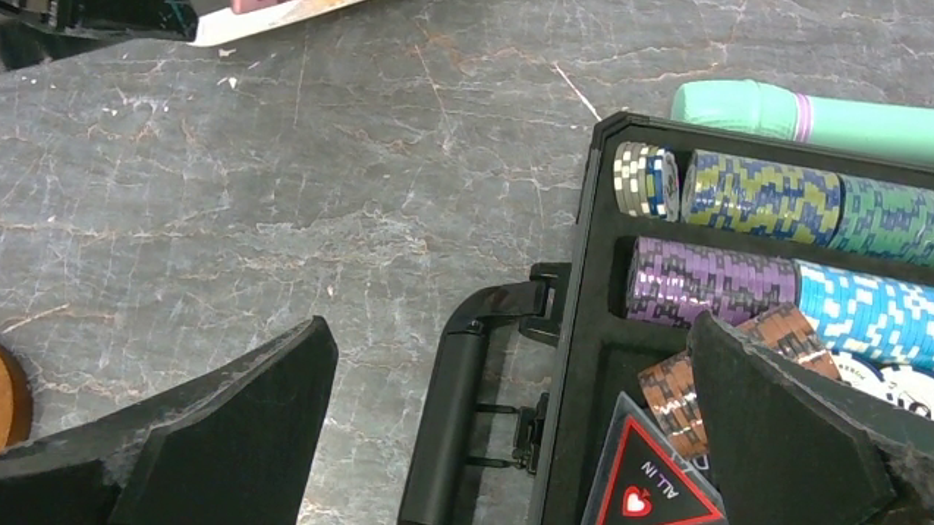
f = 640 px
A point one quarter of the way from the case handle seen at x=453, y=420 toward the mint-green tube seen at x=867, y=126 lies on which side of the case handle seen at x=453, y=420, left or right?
right
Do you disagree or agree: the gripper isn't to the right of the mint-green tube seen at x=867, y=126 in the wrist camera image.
agree
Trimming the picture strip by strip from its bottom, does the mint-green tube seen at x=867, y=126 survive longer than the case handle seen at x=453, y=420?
yes
